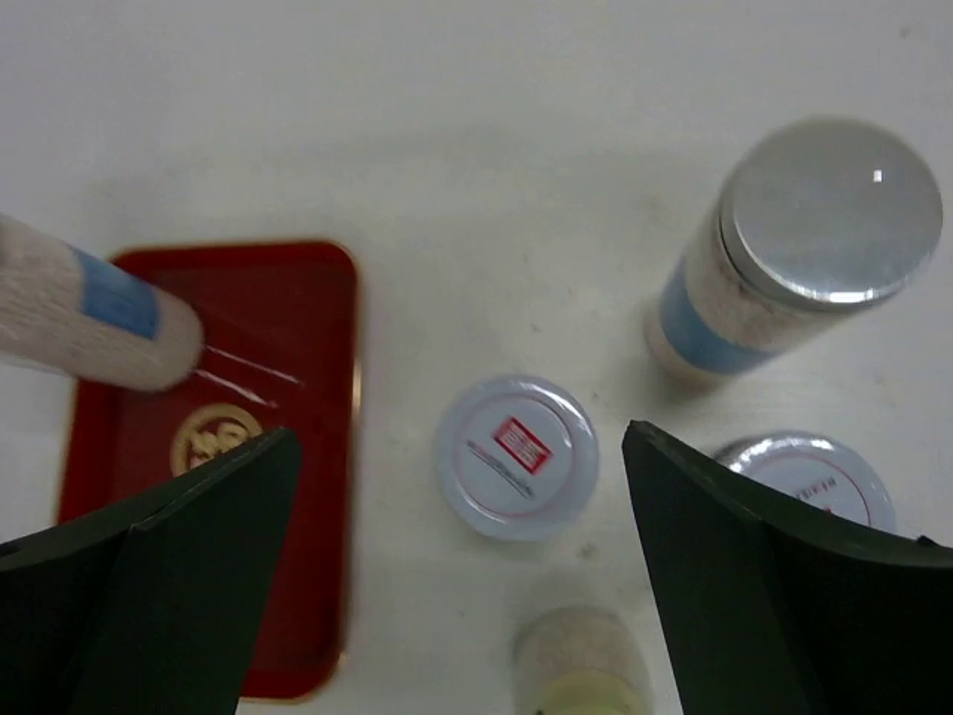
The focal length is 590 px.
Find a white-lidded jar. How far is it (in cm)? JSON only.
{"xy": [515, 455], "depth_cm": 21.6}
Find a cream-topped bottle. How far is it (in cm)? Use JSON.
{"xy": [584, 678], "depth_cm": 21.5}
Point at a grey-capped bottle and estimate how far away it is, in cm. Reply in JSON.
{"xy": [827, 224], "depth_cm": 16.4}
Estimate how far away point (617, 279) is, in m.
0.323
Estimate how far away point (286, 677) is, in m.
0.296
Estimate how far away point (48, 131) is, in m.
0.393
